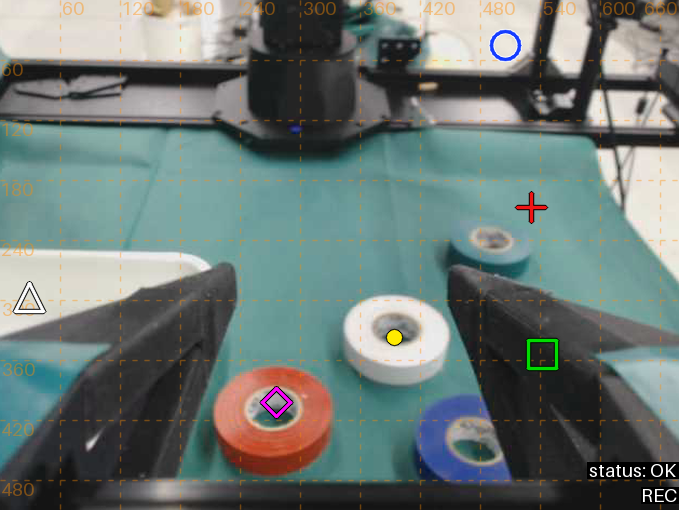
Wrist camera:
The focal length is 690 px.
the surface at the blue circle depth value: 298.2 cm
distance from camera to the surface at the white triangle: 52.1 cm
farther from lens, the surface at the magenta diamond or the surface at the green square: the surface at the magenta diamond
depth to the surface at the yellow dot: 52.1 cm
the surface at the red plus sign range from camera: 69.8 cm
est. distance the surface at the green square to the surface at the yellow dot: 41.7 cm
